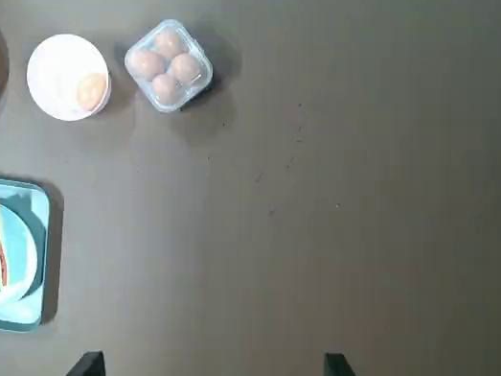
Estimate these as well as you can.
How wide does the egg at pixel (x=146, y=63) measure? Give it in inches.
roughly 1.9 in

